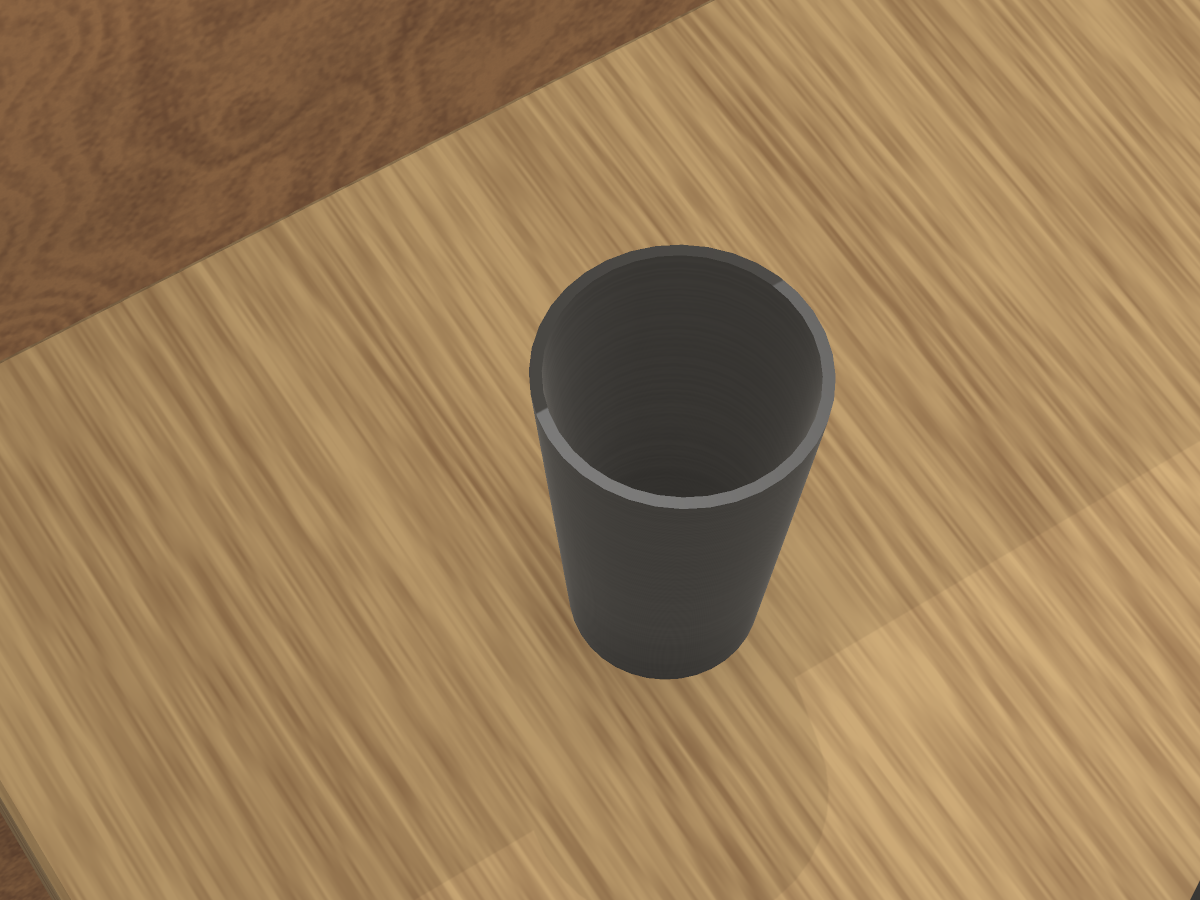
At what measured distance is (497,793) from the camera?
2.653ft

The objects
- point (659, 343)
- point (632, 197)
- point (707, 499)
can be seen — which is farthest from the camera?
point (632, 197)

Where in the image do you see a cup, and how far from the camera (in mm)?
(676, 420), 810 mm

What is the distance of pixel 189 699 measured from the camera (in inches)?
32.27

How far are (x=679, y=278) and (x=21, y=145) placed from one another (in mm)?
208

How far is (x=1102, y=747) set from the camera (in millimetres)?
818

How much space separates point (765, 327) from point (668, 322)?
2.6 cm

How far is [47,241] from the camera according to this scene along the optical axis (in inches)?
35.72

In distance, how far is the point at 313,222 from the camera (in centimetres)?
89.2

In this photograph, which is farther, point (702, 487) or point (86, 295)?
point (86, 295)

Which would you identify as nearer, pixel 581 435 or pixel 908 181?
pixel 581 435

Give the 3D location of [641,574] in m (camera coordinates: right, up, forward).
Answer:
(0.010, -0.030, 0.761)

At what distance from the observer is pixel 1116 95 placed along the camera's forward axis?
3.015 ft

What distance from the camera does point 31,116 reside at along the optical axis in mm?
857

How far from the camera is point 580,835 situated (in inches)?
31.64

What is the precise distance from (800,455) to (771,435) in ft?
0.201

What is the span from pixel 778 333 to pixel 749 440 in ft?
0.157

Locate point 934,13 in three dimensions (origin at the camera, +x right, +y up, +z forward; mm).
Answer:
(98, 128, 932)
